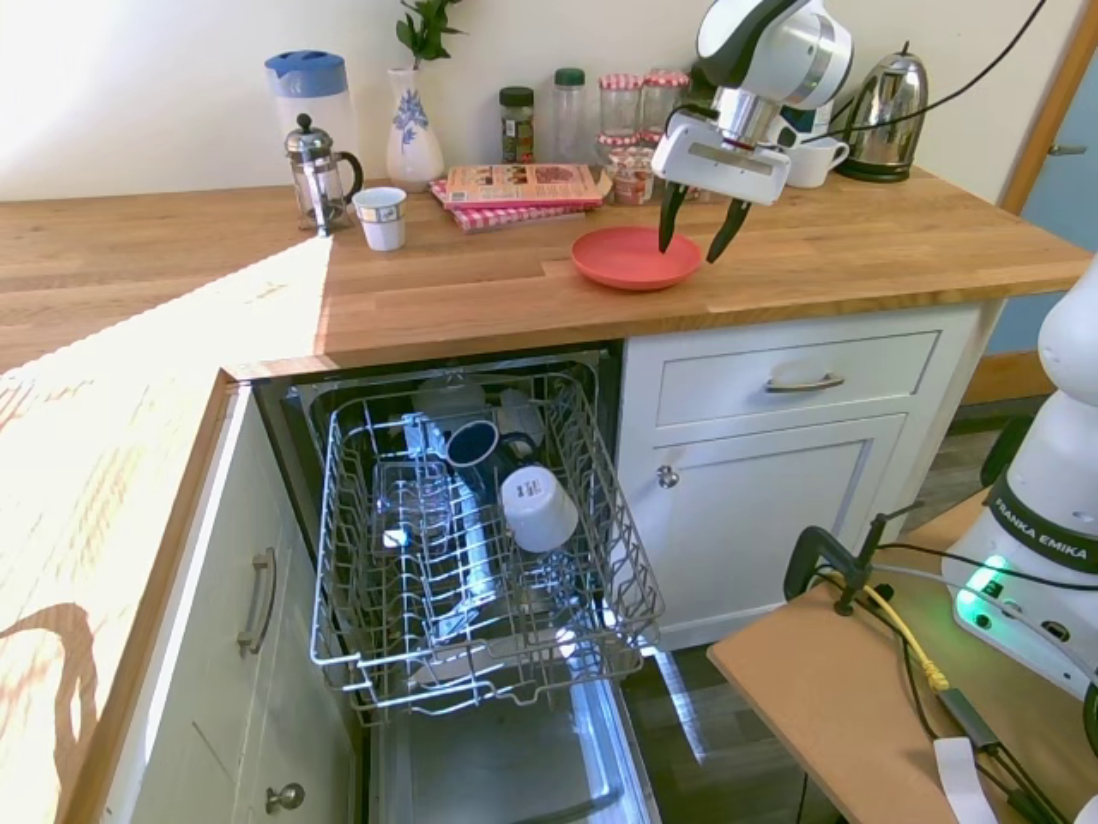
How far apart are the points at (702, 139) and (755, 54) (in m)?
0.158
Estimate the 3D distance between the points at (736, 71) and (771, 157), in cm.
20.2
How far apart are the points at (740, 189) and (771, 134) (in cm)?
8.0
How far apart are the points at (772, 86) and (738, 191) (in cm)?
18.4
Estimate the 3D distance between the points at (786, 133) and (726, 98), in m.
0.097
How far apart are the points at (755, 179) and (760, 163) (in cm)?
2.0
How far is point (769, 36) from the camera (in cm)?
71.6
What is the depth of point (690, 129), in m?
0.870
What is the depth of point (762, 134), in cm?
87.8
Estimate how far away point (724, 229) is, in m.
0.980
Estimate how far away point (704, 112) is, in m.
0.876
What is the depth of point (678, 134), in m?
0.870
